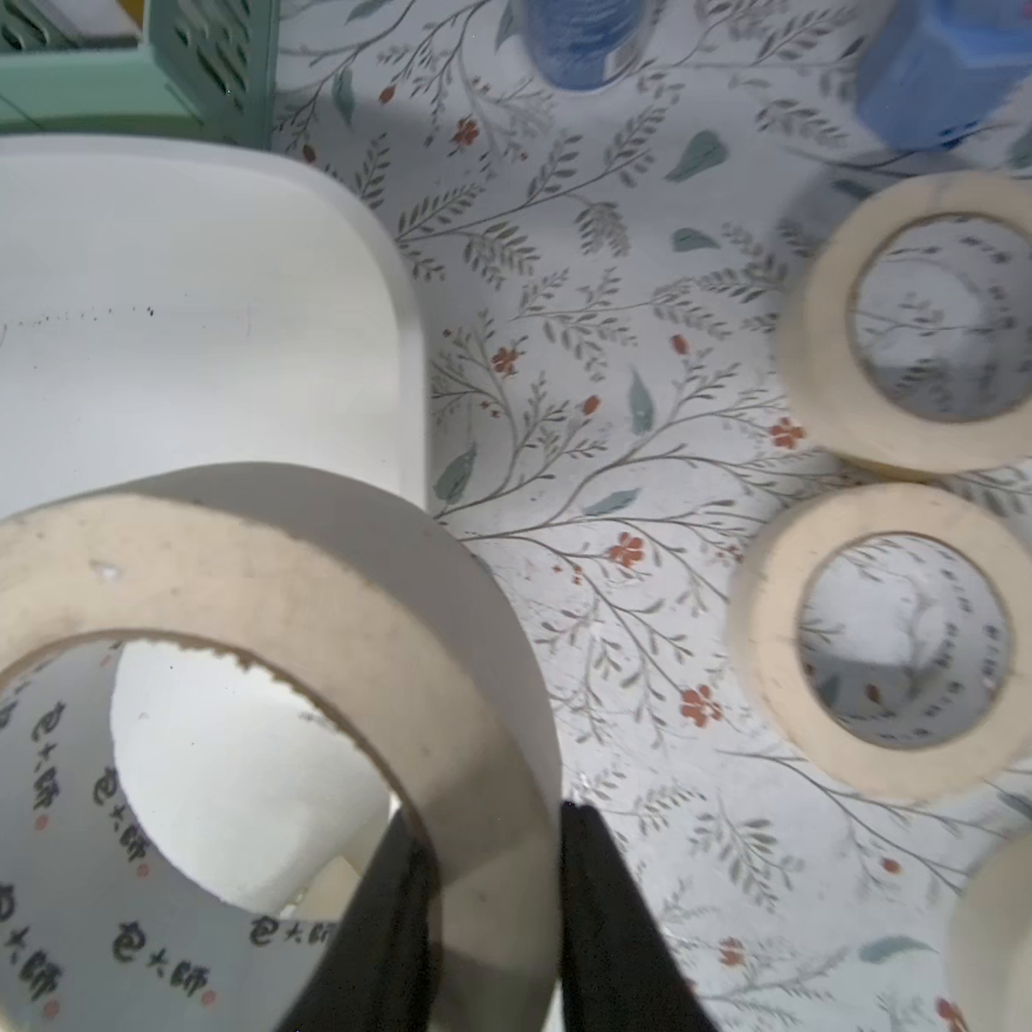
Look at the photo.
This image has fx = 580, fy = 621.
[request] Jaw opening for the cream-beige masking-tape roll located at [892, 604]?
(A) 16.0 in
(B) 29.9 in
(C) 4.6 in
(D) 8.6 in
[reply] C
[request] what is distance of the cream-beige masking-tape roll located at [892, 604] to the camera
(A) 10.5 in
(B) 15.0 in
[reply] A
